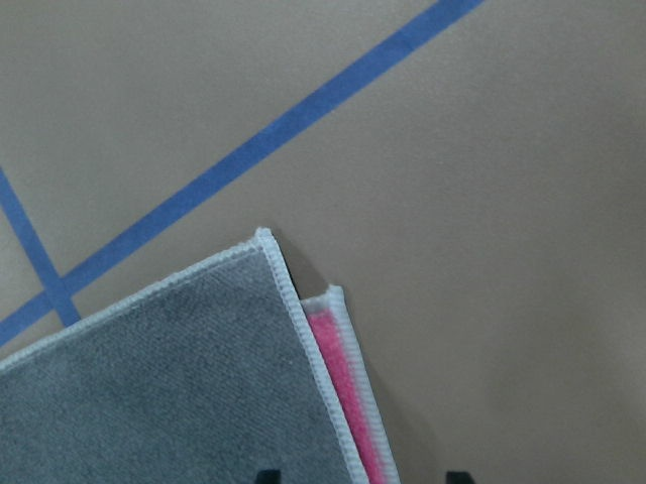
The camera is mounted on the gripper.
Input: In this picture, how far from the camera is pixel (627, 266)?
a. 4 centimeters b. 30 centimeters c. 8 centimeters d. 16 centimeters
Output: d
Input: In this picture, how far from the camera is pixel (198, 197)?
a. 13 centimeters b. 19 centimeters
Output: b
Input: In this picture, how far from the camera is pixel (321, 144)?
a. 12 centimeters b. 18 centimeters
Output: b
